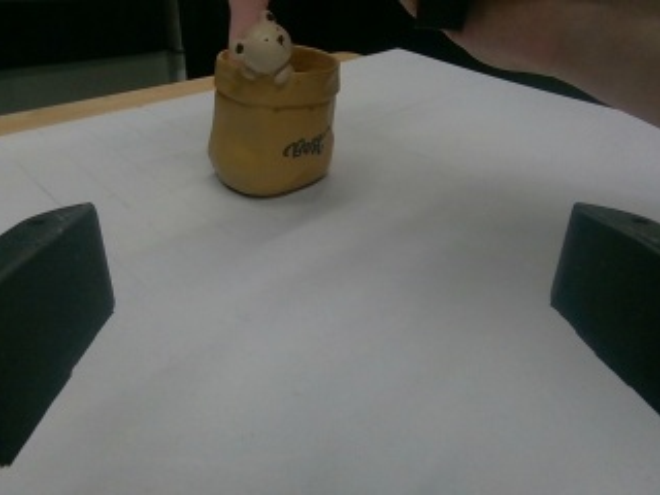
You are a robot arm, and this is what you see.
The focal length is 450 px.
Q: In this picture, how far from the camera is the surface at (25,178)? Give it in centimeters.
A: 28.2
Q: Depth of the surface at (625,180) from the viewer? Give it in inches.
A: 14.4
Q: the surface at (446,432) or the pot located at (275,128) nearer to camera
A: surface at (446,432)
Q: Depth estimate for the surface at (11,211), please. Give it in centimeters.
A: 25.1
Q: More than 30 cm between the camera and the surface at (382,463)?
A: no
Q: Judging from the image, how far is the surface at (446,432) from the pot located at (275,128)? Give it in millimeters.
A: 183
